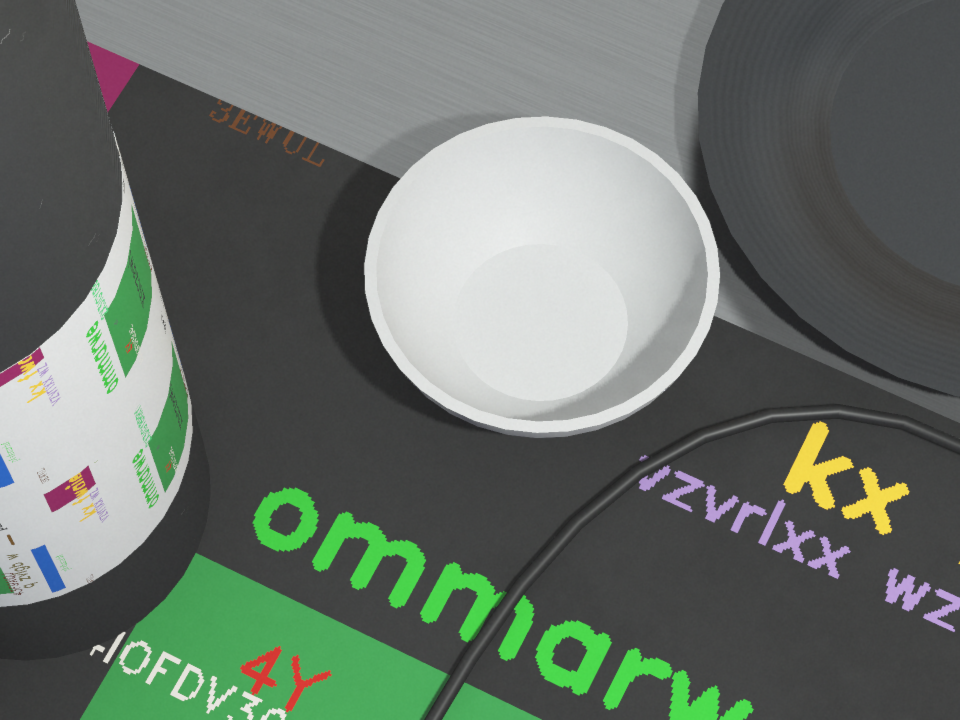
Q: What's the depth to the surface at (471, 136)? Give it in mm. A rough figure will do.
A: Around 619 millimetres.
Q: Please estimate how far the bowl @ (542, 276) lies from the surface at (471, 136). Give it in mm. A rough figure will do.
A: Around 43 millimetres.
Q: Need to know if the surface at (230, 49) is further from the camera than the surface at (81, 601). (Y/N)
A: Y.
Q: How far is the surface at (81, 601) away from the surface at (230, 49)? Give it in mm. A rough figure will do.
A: Around 179 millimetres.
